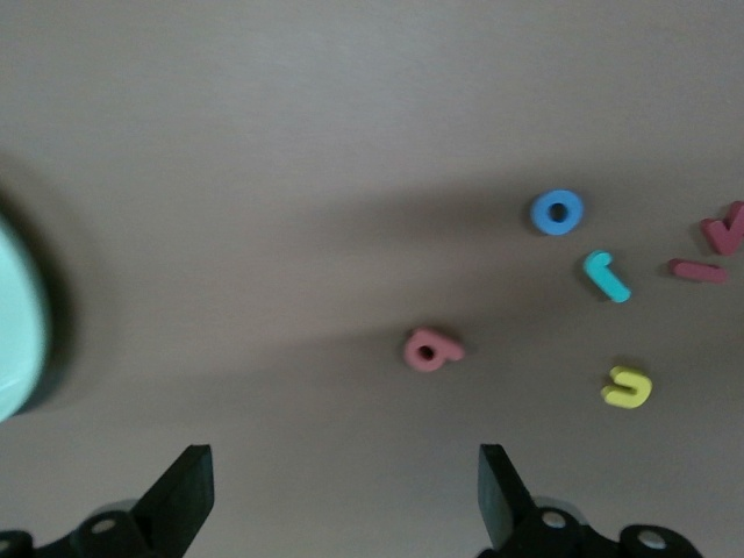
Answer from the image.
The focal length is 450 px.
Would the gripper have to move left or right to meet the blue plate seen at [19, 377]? left
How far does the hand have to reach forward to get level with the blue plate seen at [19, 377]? 5.1 inches
